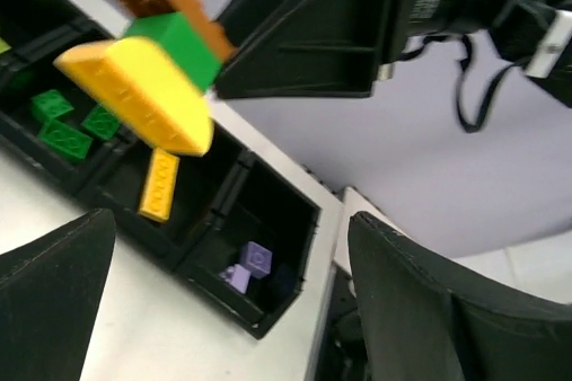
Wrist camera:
Q: Were both items moved onto the same ray from the camera without changing their distances, which would be the occluder, the green brick near <169, 29> or the yellow brick near <156, 201>?
A: The green brick
Q: Is the yellow brick near <156, 201> the wrong answer to 'which is more to the right in this image, the yellow brick near <156, 201> or the lilac brick near <256, 257>?'
A: Yes
Q: If the robot exchanged the positions of the lilac brick near <256, 257> and the yellow brick near <156, 201>, would the yellow brick near <156, 201> appear on the left or right of the lilac brick near <256, 257>?
A: Right
Q: If a flash went off at the camera, which object would its light reach last, the lilac brick near <256, 257> or the green brick near <169, 29>?
A: The lilac brick
Q: For the green brick near <169, 29> to come late in a sideways sweep across the picture, which side should the sweep start on, left or right?
A: Right
Q: If a loop walks image rows from top to bottom, which of the lilac brick near <256, 257> or the green brick near <169, 29> does it hit last?
A: The lilac brick
